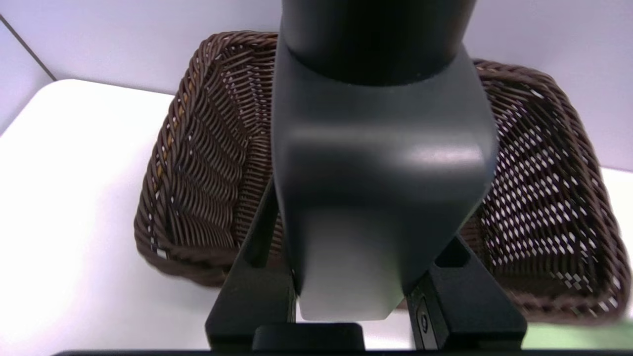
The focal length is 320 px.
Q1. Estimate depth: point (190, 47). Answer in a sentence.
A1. The depth is 30.2 cm.

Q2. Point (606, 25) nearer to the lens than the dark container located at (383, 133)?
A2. no

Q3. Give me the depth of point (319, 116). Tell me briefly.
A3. Estimated at 6.9 cm.

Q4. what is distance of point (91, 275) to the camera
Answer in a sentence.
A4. The camera is 26.1 cm from point (91, 275).

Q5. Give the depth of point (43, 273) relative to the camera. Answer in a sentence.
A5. It's roughly 25.9 cm from the lens.

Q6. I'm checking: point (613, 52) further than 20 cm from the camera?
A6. yes

